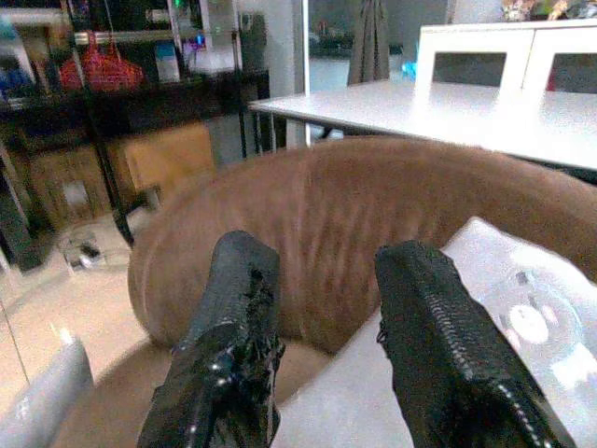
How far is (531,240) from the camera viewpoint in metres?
0.466

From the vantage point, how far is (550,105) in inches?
35.34

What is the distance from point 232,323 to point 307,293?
2.026 ft

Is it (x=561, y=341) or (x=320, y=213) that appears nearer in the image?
(x=561, y=341)

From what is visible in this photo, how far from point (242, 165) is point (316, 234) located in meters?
0.198

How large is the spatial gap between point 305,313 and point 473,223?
332 mm

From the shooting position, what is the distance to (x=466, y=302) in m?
0.071

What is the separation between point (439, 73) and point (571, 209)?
3.218ft

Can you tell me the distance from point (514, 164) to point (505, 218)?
0.101 metres

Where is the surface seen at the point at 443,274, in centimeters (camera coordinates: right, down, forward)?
(2.8, 1.1, 7.6)

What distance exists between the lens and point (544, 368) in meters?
0.288

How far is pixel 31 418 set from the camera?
2.008 ft

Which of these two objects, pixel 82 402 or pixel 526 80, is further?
pixel 526 80

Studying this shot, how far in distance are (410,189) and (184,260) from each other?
39.5 centimetres

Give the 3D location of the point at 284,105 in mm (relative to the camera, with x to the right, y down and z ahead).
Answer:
(-46, -308, 1012)

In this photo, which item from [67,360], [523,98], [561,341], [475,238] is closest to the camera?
[561,341]

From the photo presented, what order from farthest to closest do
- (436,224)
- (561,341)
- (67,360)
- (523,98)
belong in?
(523,98) → (67,360) → (436,224) → (561,341)

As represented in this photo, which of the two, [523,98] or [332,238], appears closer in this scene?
[332,238]

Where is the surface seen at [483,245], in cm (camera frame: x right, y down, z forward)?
(19.9, 2.6, 41.7)

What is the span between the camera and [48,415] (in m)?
0.630

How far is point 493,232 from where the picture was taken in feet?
1.446

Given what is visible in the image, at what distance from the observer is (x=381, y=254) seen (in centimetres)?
10.4

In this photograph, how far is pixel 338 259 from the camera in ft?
2.077
